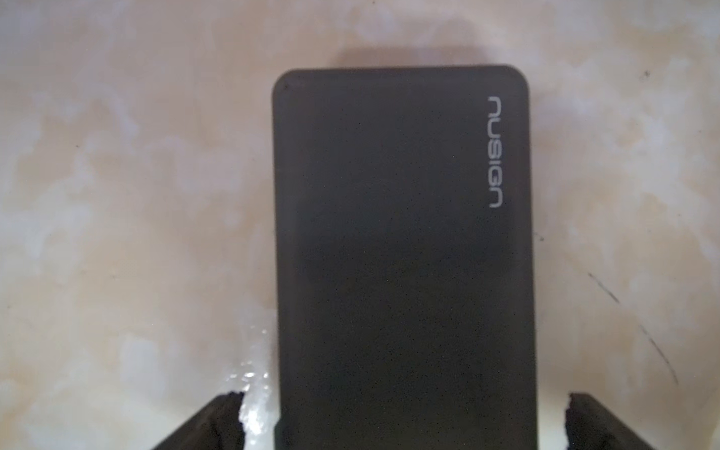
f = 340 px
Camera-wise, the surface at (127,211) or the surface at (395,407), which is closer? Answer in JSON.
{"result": "surface at (395,407)"}
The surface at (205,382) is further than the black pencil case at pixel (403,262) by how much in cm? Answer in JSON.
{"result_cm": 3.1}
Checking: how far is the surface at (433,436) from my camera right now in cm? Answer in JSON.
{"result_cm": 8.9}
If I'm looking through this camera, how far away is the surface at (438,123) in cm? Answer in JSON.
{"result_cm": 8.7}
